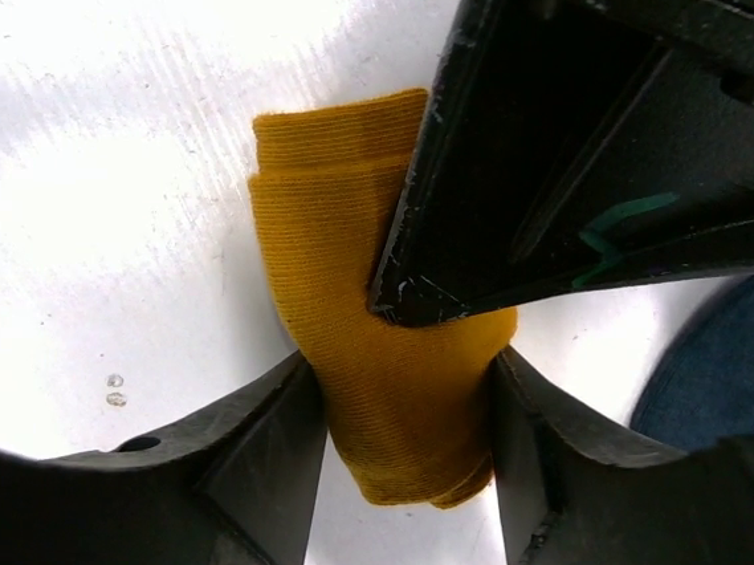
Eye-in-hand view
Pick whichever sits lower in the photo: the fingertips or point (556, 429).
Point (556, 429)

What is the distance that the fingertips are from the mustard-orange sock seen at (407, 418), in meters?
About 0.029 meters

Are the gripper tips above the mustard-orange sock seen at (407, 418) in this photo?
Yes

